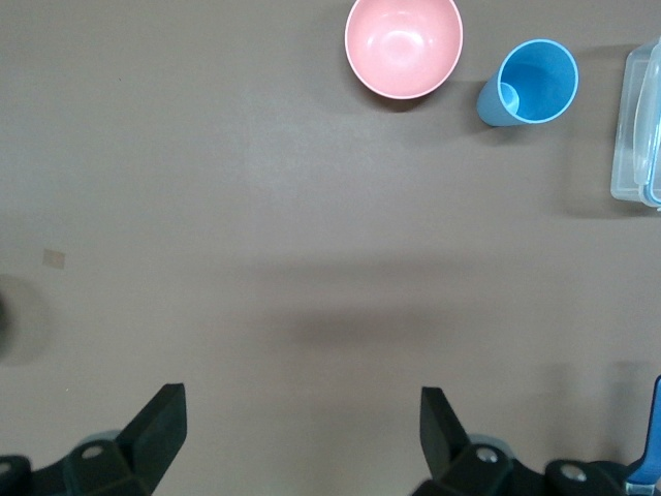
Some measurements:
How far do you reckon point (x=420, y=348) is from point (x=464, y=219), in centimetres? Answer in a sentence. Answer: The actual distance between point (x=420, y=348) and point (x=464, y=219) is close to 18.9 centimetres.
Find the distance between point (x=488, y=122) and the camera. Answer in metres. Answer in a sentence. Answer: From the lens, point (x=488, y=122) is about 0.512 metres away.
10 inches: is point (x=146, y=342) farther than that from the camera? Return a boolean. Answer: true
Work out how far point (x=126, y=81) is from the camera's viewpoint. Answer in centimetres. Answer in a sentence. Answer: From the lens, point (x=126, y=81) is about 51.8 centimetres away.
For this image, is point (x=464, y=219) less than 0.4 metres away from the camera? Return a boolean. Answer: false
